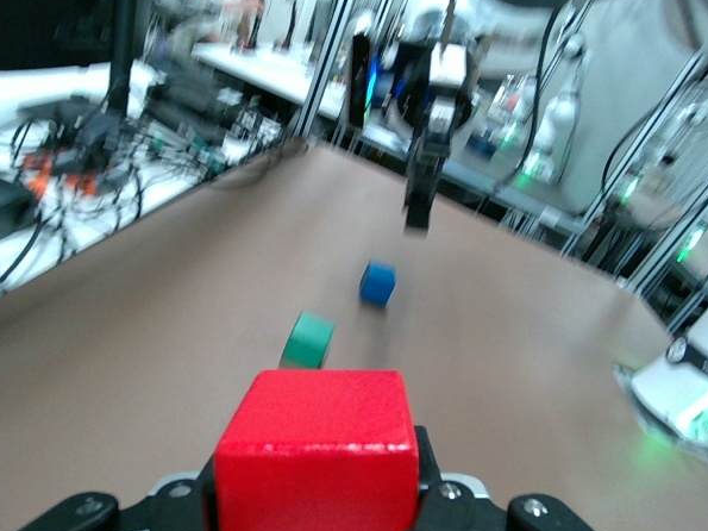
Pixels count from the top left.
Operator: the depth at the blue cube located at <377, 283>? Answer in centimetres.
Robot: 79.1 centimetres
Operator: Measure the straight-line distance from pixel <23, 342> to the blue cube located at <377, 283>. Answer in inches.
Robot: 19.7 inches
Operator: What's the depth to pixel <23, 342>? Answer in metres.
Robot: 0.479 metres
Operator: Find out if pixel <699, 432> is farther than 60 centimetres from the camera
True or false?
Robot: true
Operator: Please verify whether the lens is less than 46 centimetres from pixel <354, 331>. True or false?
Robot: false
